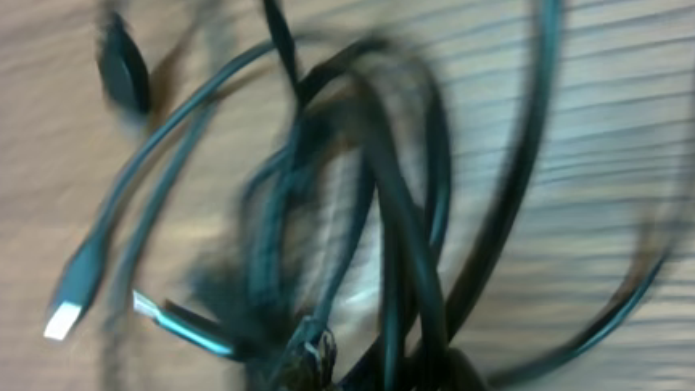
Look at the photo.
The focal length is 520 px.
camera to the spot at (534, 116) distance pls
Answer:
About 17.1 cm.
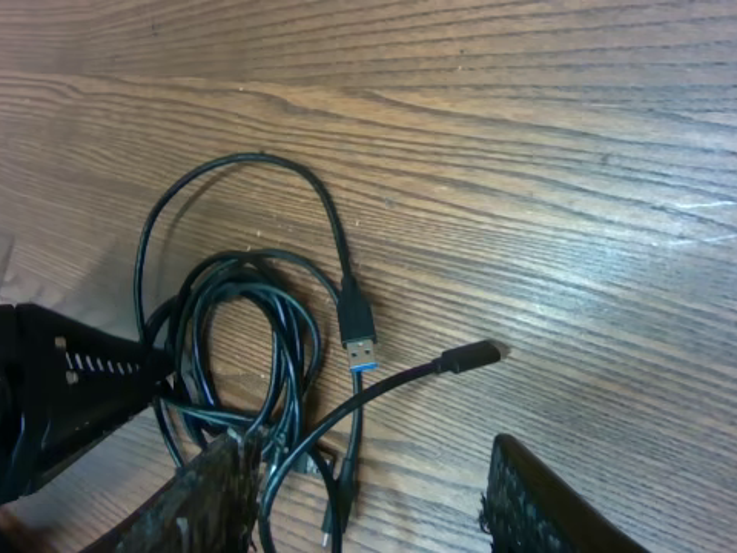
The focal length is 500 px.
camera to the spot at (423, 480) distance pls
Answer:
About 23.2 cm.
